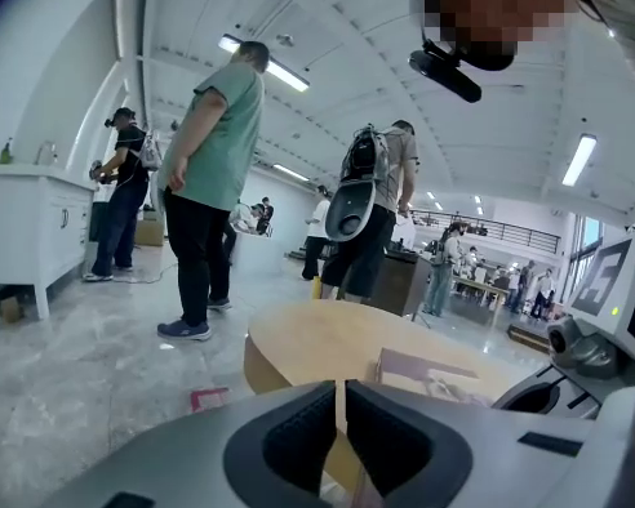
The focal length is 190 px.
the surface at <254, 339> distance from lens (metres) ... 0.27
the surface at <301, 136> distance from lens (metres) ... 4.07
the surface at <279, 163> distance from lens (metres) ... 5.35
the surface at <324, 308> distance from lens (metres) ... 0.50
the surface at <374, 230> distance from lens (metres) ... 1.24
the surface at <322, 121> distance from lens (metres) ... 3.45
